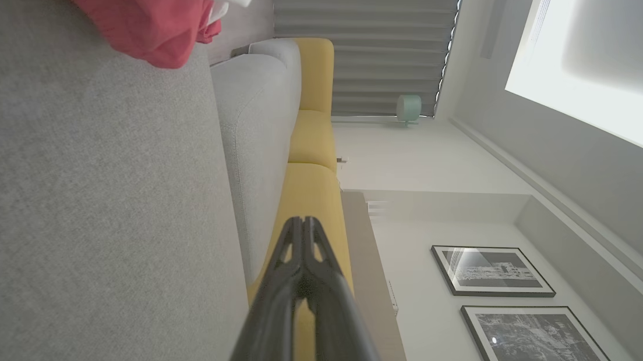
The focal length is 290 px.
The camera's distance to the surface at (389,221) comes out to 2.30 metres.
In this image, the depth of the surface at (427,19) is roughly 3.45 metres.
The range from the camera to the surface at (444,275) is 1.82 metres.
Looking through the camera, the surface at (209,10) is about 0.20 metres away.
